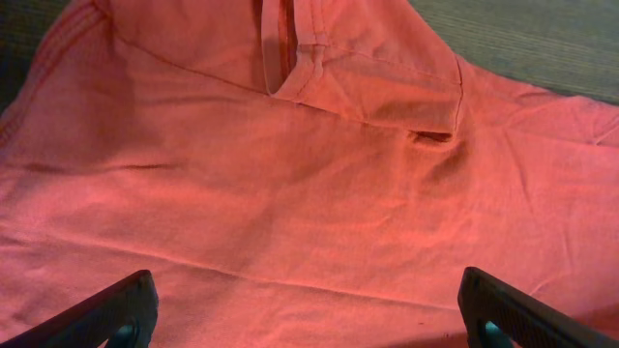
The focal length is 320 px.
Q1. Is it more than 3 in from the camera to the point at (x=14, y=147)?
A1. Yep

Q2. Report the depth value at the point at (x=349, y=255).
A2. 17.8 cm

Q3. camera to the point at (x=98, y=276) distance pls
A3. 15.2 cm

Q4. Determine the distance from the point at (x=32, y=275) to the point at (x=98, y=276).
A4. 2.8 cm

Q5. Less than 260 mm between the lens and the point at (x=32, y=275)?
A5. Yep

